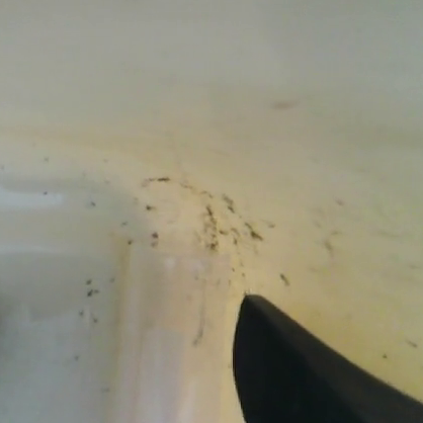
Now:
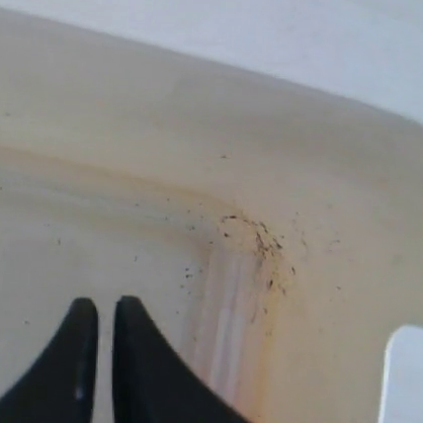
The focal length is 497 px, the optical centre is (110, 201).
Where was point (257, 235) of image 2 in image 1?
[207, 209]
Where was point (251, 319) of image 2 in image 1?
[182, 345]
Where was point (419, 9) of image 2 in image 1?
out of view
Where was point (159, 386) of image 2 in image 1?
on the gripper
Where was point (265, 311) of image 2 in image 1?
[206, 332]
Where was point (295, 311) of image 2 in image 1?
hidden
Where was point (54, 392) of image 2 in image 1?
on the gripper
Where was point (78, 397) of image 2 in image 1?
on the gripper
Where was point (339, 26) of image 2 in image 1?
out of view
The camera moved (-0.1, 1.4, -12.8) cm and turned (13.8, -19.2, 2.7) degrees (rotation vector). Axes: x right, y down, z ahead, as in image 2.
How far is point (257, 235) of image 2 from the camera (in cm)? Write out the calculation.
Same point in image 1: (207, 209)
Lens distortion: small
With the camera's turn undone = (207, 209) rotated by (-13.8, 19.2, -2.7) degrees = (411, 333)
Shift in x = 411 - 257 = 154 px
Pixels from centre = 411 - 110 = 301 px
Depth = (focal length * move right - pixels from centre * move ahead) / shift = (497 * (-0.1) - 301 * (-12.8)) / 154 = (-49.7 - (-3852.8)) / 154 = 3803.1 / 154 = 24.7 cm
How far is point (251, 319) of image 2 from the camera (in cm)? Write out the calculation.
Same point in image 1: (182, 345)
Lens distortion: small
With the camera's turn undone = (182, 345) rotated by (-13.8, 19.2, -2.7) degrees = (402, 509)
Shift in y = 509 - 319 = 190 px
Pixels from centre = 509 - 201 = 308 px
Depth = (focal length * move down - pixels from centre * move ahead) / shift = (497 * 1.4 - 308 * (-12.8)) / 190 = (695.8 - (-3942.4)) / 190 = 4638.2 / 190 = 24.4 cm
